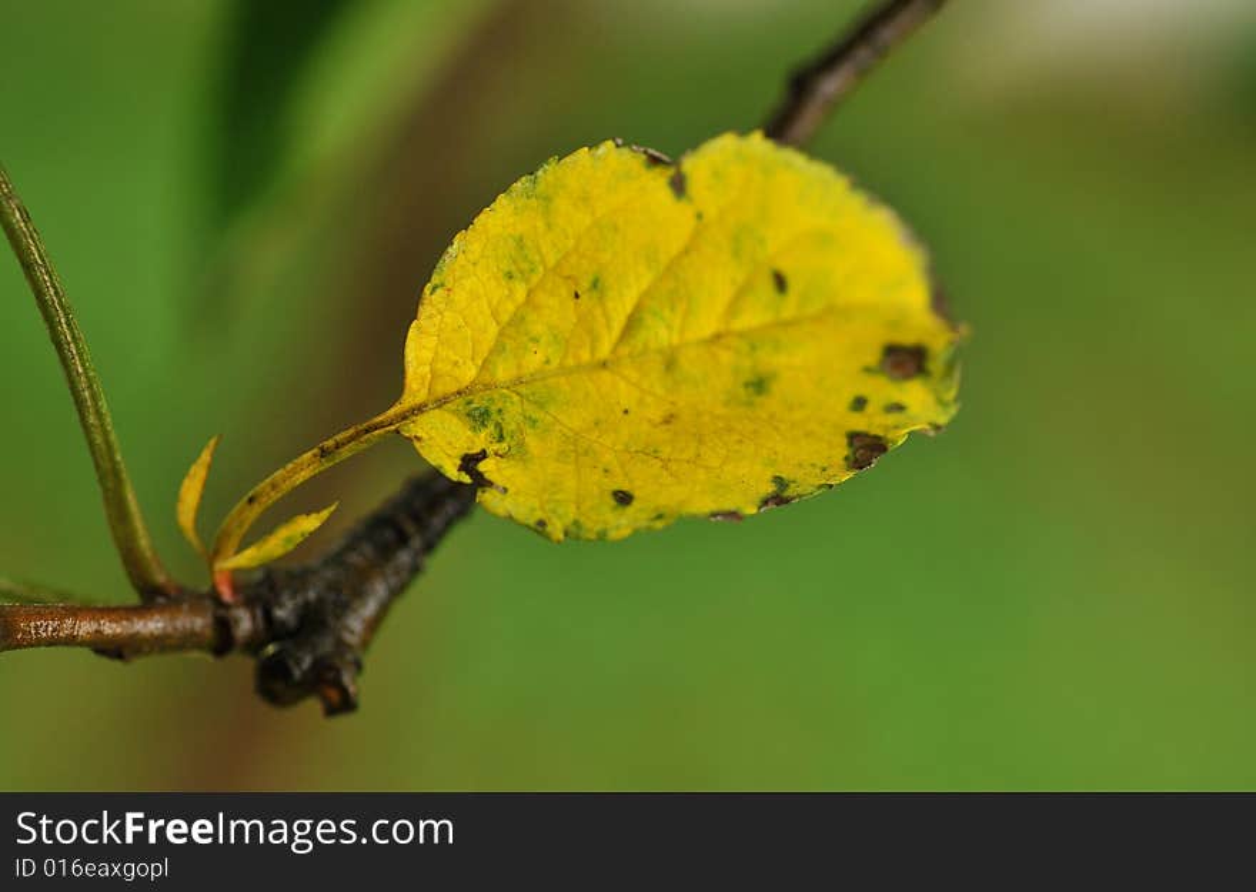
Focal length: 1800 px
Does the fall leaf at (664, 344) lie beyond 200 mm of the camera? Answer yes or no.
No.
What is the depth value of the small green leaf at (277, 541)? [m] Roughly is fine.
0.12 m.
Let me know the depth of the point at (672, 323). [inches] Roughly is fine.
4 in.
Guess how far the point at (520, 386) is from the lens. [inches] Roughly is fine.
5 in.
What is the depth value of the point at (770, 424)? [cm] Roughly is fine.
11 cm.
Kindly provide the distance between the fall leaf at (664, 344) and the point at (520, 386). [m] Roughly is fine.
0.01 m.
